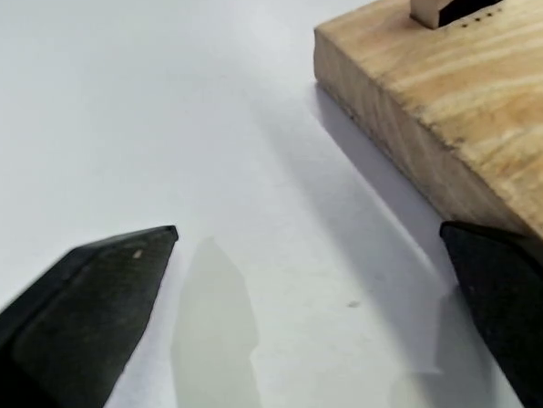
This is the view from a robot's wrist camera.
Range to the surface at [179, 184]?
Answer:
0.134 metres
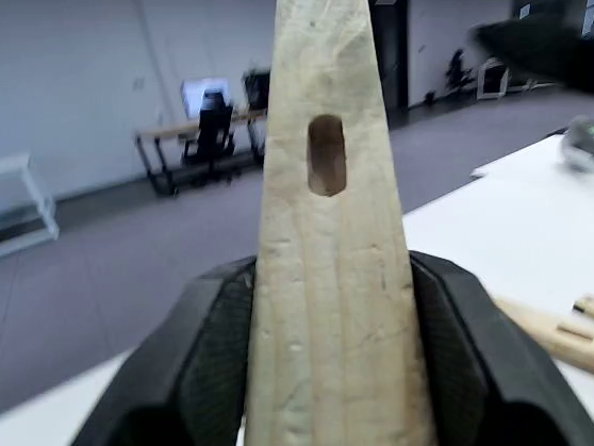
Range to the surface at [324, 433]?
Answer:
0.065 metres
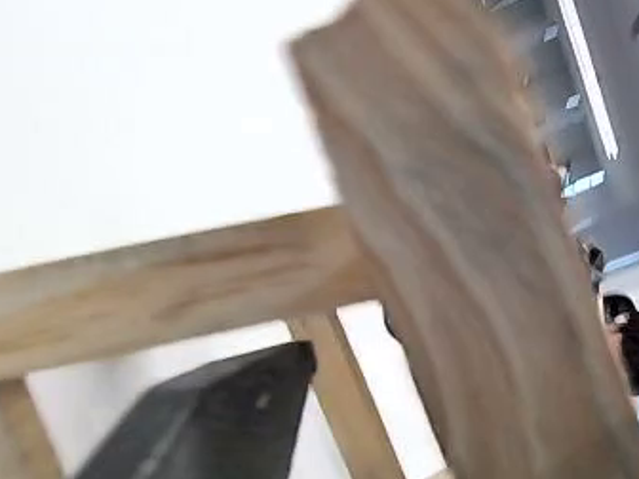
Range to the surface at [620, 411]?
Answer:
0.077 metres
